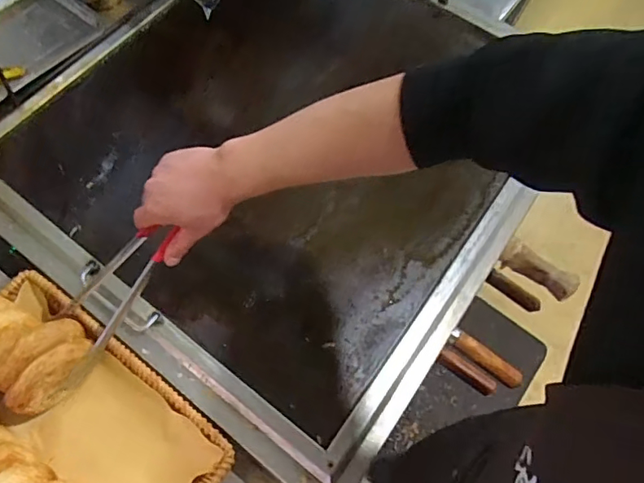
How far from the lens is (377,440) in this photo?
2.148 ft

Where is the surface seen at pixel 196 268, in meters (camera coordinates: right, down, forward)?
(-0.179, 0.038, 0.708)

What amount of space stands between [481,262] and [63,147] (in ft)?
2.161

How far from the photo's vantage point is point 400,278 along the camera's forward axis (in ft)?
2.523

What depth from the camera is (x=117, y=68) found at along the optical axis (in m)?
0.795

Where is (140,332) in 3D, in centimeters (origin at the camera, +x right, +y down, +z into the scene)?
(-24.2, 12.1, 65.6)

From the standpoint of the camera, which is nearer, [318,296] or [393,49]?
[318,296]

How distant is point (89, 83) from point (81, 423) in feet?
1.707

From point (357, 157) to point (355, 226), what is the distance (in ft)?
0.992

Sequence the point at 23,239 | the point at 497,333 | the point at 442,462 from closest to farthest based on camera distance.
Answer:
the point at 442,462 → the point at 23,239 → the point at 497,333

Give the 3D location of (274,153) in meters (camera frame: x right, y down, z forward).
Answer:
(-0.047, -0.086, 0.492)

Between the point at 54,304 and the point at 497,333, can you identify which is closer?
the point at 54,304

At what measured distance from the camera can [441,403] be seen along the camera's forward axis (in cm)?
146.0

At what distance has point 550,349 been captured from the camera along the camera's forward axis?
5.019 ft

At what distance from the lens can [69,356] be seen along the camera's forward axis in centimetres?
59.5

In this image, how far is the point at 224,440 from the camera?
633 millimetres

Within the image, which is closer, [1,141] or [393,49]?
[1,141]

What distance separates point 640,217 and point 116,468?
63.5 cm

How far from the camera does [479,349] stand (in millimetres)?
835

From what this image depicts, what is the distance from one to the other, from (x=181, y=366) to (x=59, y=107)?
45.8cm

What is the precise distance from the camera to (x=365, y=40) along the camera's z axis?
981mm

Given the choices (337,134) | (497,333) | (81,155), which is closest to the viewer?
(337,134)

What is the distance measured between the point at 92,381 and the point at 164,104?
1.520ft
